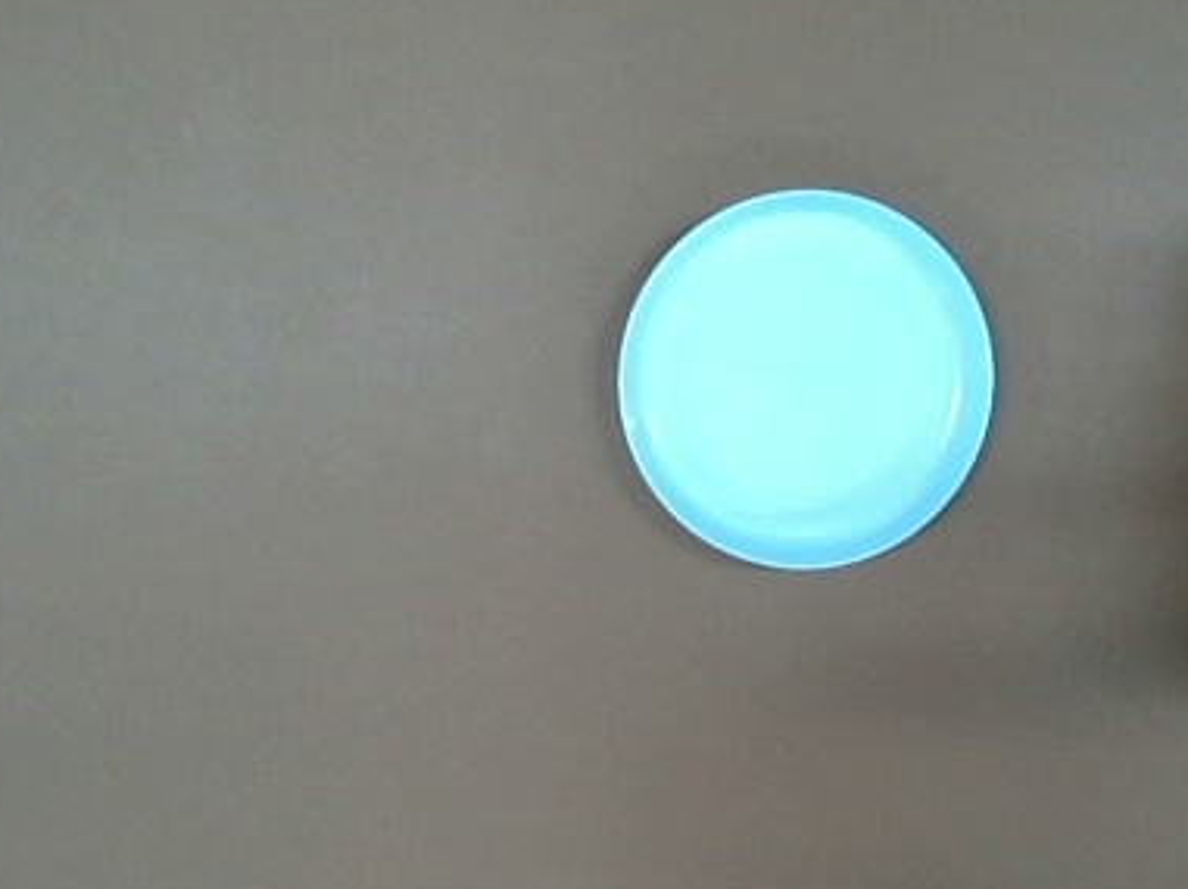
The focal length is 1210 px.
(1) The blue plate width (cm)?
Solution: 18.7 cm
